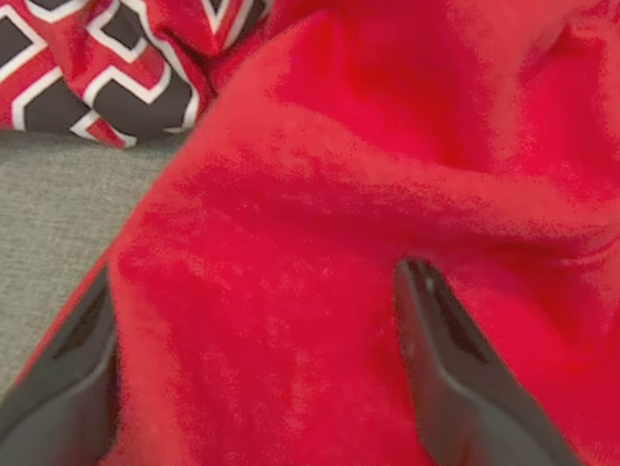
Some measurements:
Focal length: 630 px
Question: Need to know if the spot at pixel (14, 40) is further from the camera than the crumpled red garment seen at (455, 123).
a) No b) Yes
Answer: b)

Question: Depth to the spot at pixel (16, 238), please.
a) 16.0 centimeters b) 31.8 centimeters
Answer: a)

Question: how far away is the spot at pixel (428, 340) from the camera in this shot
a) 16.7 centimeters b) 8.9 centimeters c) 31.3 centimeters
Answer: b)

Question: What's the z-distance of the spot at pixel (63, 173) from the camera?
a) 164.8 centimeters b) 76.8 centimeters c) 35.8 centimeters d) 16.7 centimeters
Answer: d)

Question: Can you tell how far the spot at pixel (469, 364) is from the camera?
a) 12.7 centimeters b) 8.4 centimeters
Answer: b)

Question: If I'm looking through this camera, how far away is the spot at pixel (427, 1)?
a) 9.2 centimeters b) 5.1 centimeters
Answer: a)

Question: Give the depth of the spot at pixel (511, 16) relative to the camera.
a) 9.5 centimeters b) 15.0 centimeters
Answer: a)

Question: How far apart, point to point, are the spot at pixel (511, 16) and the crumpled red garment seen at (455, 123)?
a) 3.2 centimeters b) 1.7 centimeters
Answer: b)

